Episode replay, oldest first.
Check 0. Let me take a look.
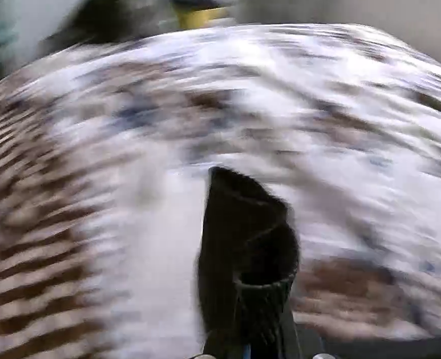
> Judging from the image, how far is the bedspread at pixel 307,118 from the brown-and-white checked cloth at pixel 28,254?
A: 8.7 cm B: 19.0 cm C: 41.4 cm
C: 41.4 cm
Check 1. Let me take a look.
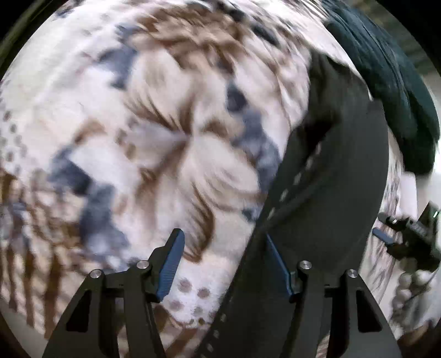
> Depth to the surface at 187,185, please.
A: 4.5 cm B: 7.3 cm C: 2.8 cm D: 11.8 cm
D: 11.8 cm
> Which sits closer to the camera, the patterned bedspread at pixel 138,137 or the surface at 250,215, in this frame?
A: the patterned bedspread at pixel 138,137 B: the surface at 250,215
A: the patterned bedspread at pixel 138,137
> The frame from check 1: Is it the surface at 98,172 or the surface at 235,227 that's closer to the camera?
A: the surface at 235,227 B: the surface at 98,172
B: the surface at 98,172
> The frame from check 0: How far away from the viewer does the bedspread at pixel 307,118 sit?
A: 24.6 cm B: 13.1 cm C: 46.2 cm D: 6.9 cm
C: 46.2 cm
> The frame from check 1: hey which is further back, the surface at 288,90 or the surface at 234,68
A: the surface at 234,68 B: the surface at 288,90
B: the surface at 288,90
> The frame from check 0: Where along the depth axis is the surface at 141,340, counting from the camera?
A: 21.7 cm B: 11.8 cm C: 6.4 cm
A: 21.7 cm
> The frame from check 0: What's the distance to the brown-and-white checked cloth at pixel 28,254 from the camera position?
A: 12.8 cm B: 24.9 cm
B: 24.9 cm
